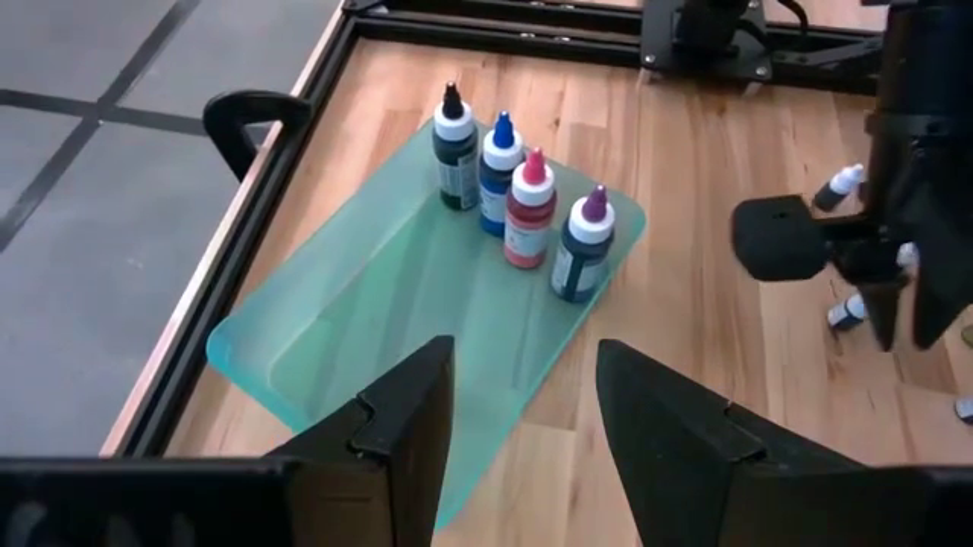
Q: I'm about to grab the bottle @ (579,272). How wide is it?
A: I'd say 32mm.
